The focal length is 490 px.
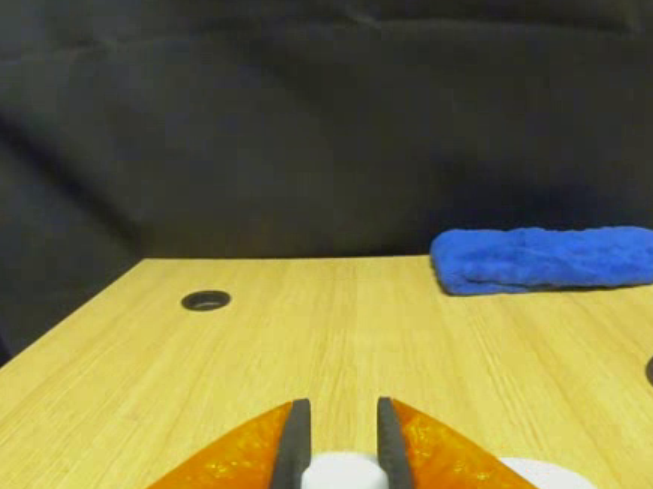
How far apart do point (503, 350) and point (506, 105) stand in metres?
0.32

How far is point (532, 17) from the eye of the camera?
1.458 feet

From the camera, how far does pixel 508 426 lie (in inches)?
10.70

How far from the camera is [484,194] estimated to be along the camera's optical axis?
0.57m

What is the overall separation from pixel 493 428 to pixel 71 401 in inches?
11.66

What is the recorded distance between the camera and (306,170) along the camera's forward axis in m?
0.58

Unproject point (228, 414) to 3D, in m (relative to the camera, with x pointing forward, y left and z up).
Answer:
(0.310, 0.067, -0.135)

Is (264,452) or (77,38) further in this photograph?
(77,38)

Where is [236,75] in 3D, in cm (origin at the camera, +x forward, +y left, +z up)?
(53.8, 11.0, 22.9)

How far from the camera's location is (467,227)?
0.59 meters

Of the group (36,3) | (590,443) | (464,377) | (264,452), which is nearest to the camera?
(264,452)

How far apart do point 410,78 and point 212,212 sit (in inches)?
12.43

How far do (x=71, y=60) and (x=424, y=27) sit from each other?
1.441 feet

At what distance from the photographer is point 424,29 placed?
48.1 centimetres

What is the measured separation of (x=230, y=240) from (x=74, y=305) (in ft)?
0.88

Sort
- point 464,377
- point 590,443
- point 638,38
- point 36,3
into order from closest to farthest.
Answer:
point 590,443 < point 464,377 < point 638,38 < point 36,3

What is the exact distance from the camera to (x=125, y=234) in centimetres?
62.7

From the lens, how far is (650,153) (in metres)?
0.49

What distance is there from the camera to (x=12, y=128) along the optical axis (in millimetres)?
520

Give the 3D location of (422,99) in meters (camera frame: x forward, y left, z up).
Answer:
(0.523, -0.111, 0.188)

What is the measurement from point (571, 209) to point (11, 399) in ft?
2.08

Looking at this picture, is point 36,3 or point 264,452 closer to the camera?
point 264,452

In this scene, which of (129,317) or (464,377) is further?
(129,317)
